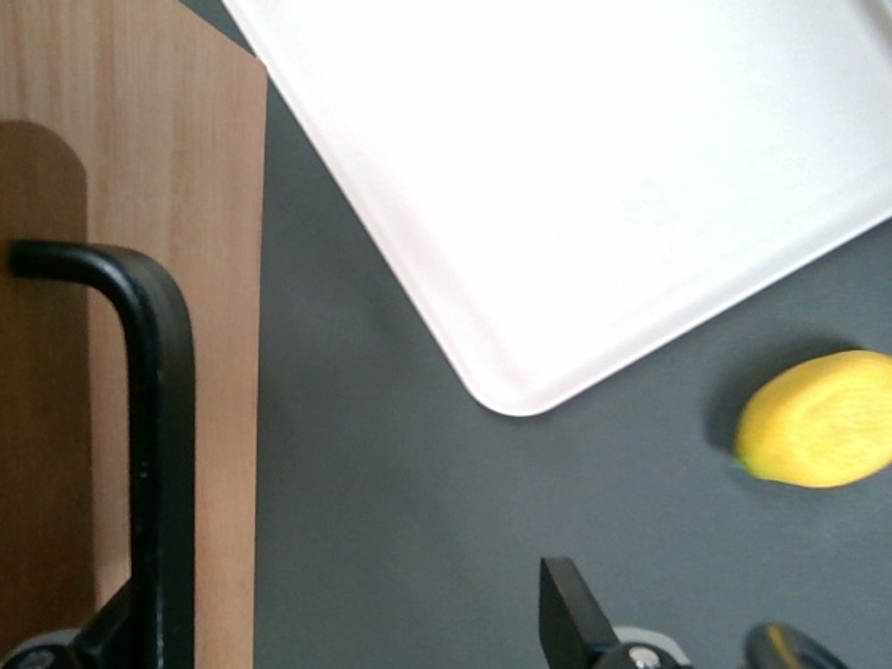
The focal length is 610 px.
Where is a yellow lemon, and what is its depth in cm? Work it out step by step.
Pixel: (816, 428)
Opposite edges: (813, 360), (813, 487)
Span in pixels = 487 − 360 = 127 px
True span ≈ 6.2 cm
Distance from the camera = focal length × true span ÷ span in pixels = 610 × 6.2 ÷ 127 = 29.8 cm
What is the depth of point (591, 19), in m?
0.321
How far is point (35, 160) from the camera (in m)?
0.118
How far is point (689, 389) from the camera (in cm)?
33.7
